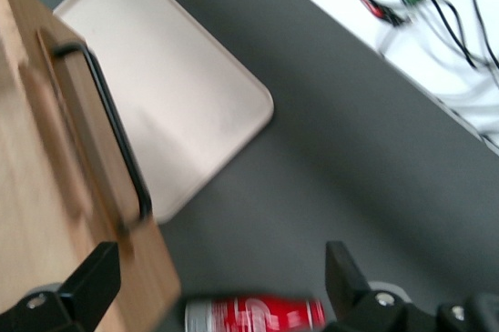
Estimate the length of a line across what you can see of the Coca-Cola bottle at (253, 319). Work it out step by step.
Real span ≈ 18.9 cm
Endpoints: (185, 322), (324, 317)
Span in the image = sqrt((324 - 185)^2 + (322 - 317)^2) = 139 px
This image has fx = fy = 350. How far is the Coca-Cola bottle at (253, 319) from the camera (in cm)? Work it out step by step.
Distance = focal length * real span / span in the image = 350 * 18.9 / 139 = 47.6 cm
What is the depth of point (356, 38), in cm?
55.4
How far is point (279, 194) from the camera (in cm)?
53.2
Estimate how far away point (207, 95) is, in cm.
55.7
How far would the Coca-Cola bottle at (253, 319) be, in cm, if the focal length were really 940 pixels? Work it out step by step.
Distance = focal length * real span / span in the image = 940 * 18.9 / 139 = 127.8 cm
